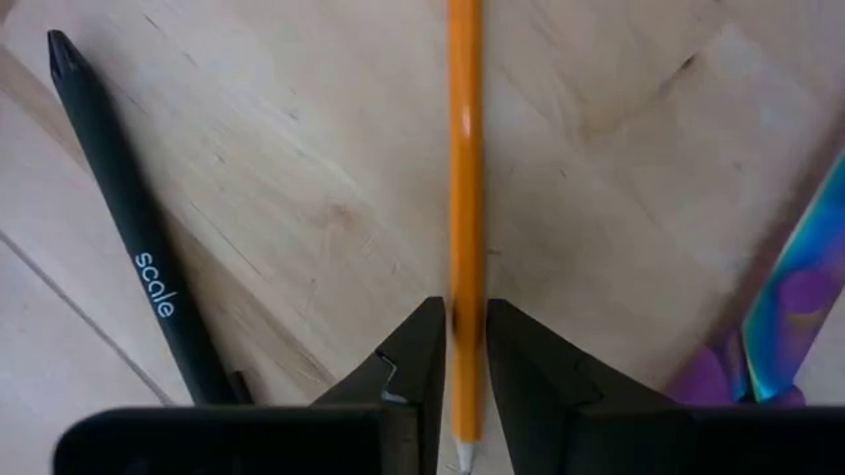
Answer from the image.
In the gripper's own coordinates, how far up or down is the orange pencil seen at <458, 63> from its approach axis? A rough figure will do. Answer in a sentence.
The gripper's vertical error to the orange pencil seen at <458, 63>, expressed in its own frame, is 6 centimetres up.

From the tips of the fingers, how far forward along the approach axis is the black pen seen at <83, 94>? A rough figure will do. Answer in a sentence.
The approach-axis offset between the TCP and the black pen seen at <83, 94> is 2 centimetres.

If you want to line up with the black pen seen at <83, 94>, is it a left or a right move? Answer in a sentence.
With respect to the fingers, the black pen seen at <83, 94> is located on the left.

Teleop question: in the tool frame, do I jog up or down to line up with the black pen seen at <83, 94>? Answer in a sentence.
For pointing at the black pen seen at <83, 94>, the required vertical shift in the gripper's own frame is up.

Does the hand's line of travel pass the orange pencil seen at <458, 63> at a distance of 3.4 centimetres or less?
no

